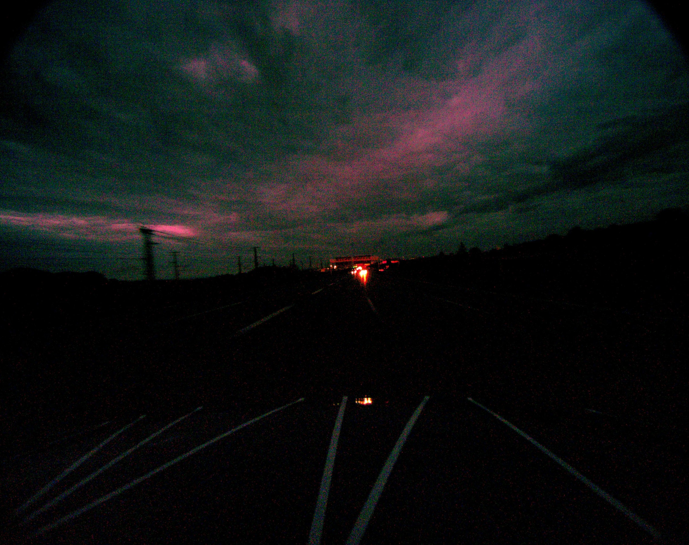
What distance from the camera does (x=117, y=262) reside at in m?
40.3

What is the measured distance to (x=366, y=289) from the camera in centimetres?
2179

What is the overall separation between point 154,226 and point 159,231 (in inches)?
40.6

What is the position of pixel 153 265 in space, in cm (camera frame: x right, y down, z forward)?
(-3248, -168, 4091)

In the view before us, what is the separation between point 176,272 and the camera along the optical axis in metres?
77.1

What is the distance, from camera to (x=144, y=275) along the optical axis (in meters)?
39.7

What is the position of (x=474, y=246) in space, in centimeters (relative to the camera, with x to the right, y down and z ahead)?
(3894, -864, 7325)

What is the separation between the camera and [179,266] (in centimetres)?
7756

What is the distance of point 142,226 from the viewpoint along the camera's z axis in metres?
39.8

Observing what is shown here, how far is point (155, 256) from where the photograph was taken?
135ft

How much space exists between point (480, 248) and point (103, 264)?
85.7 m

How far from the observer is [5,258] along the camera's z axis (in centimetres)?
2750

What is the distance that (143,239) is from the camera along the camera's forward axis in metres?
39.9

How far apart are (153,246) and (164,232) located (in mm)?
2978

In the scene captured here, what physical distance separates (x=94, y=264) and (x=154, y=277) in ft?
25.0

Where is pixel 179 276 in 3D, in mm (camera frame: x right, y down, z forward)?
(-53487, 270, 77757)
